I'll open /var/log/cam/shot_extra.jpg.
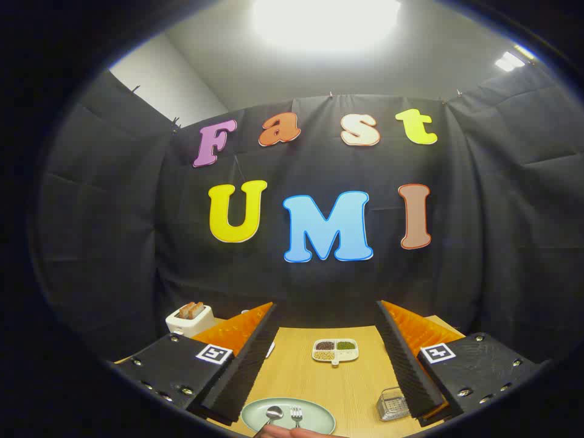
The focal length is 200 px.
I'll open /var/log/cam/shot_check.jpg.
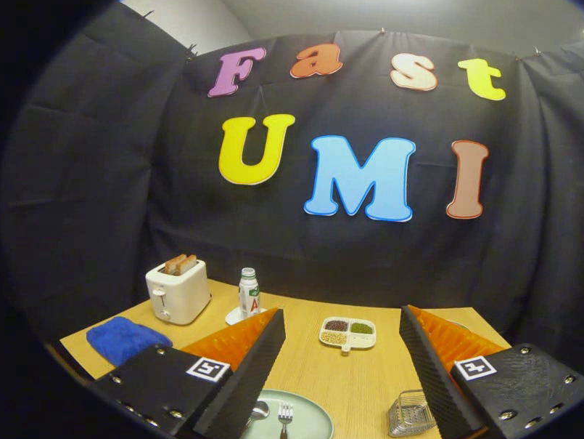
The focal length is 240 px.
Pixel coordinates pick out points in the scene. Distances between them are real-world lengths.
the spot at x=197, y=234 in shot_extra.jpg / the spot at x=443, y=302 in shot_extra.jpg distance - 1194 mm
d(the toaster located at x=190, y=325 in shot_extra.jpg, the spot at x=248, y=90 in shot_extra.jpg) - 2290 mm
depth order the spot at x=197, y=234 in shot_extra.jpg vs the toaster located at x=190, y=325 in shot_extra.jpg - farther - the spot at x=197, y=234 in shot_extra.jpg
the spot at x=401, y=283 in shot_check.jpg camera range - 703 mm
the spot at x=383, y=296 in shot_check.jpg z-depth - 726 mm
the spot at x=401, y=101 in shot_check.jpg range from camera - 646 mm
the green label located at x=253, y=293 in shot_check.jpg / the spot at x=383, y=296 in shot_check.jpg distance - 437 mm
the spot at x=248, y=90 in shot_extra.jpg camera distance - 1682 mm
